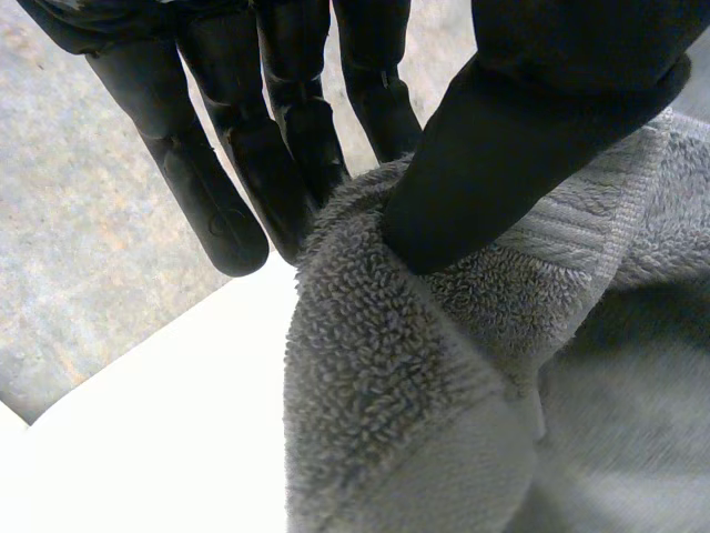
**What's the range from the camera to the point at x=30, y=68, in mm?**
552 mm or so.

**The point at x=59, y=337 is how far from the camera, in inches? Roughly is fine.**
25 in or so.

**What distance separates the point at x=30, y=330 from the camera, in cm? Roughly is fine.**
The camera is 62 cm from the point at x=30, y=330.

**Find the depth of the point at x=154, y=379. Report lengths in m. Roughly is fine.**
Maybe 0.52 m.

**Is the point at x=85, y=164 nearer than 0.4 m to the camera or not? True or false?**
False.

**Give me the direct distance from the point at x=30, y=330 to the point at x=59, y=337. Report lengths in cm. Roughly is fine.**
Around 4 cm.

